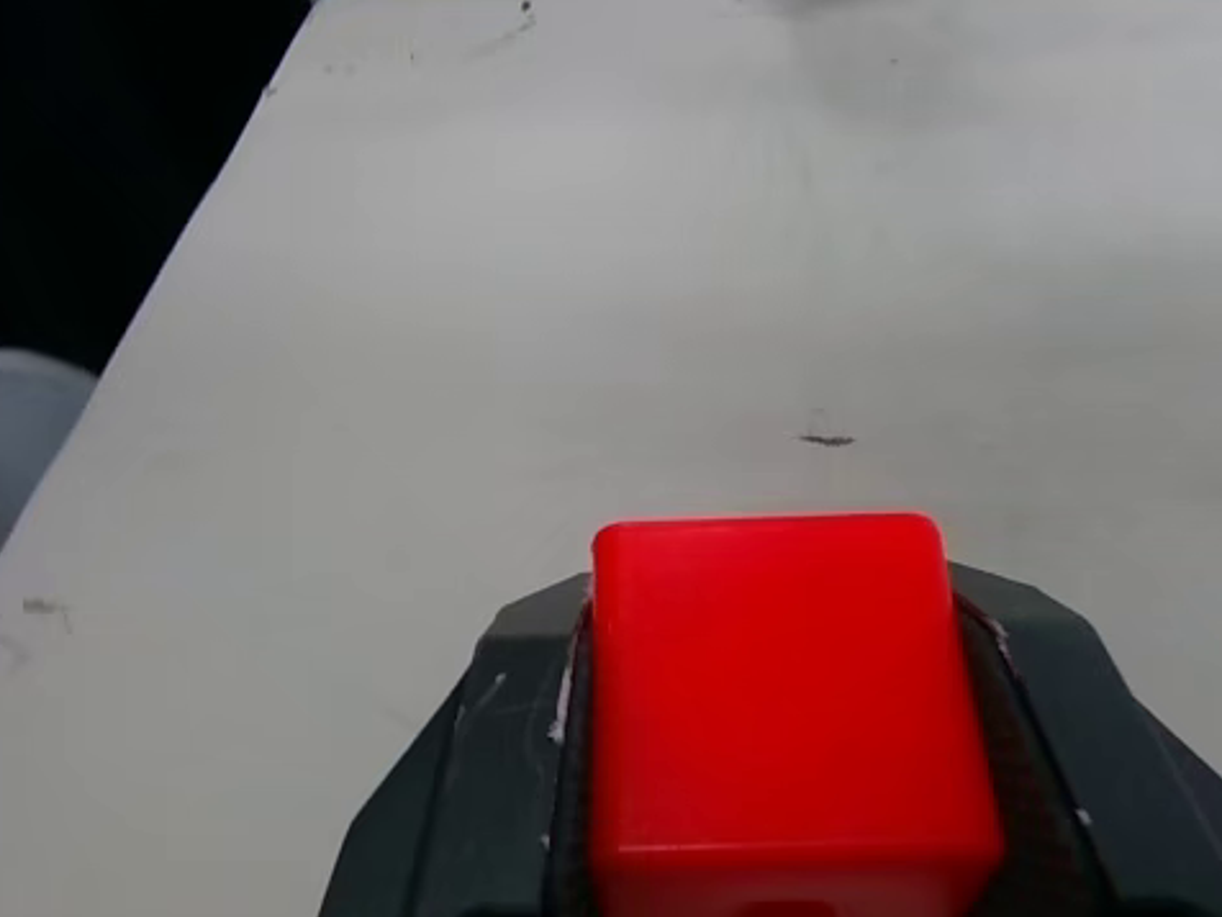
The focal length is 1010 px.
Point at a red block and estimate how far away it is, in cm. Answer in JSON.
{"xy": [794, 812], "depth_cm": 7.0}
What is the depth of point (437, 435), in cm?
12.4
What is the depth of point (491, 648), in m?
0.077
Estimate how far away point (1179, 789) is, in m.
0.062
